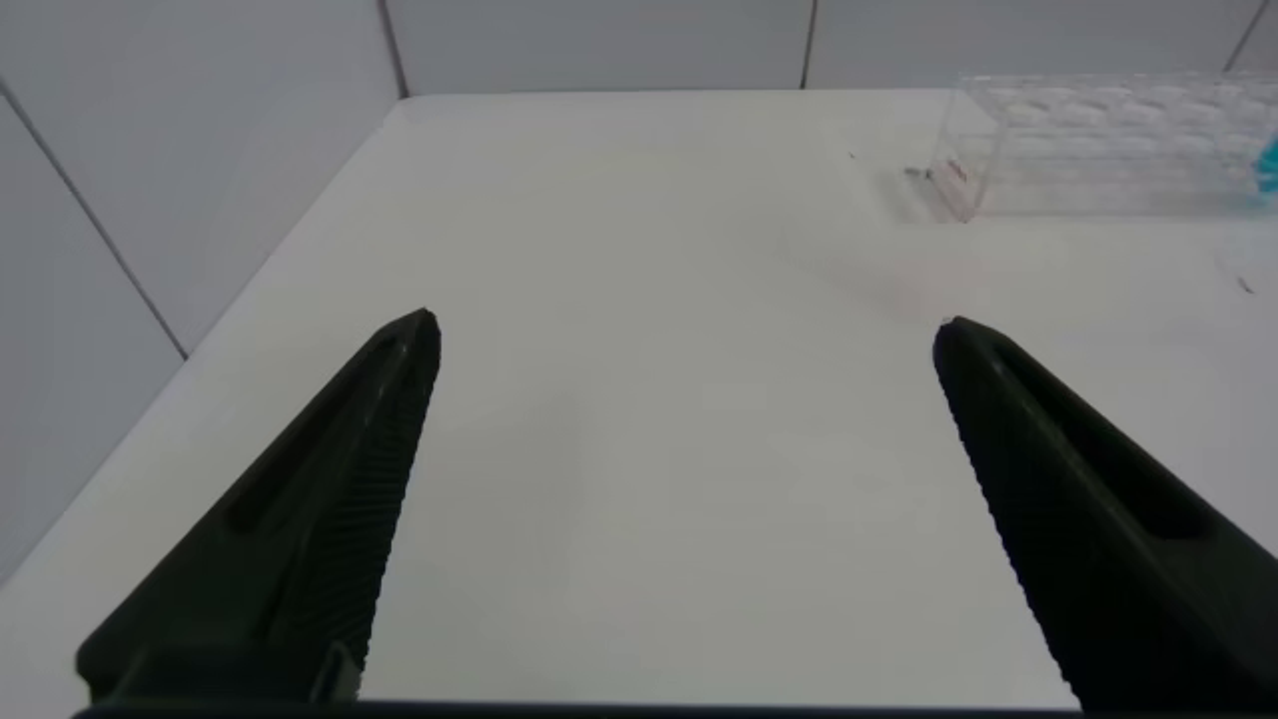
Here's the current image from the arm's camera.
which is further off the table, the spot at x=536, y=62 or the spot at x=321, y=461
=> the spot at x=321, y=461
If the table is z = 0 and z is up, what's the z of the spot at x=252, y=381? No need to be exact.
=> 0 centimeters
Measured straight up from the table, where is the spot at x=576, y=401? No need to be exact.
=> 0 centimeters
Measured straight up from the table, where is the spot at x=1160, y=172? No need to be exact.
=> 2 centimeters
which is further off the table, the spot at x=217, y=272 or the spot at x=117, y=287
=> the spot at x=117, y=287
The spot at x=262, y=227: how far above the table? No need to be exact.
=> 2 centimeters
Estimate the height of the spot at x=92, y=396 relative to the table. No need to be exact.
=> 3 centimeters
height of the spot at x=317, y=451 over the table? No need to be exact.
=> 17 centimeters
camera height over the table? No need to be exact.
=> 23 centimeters
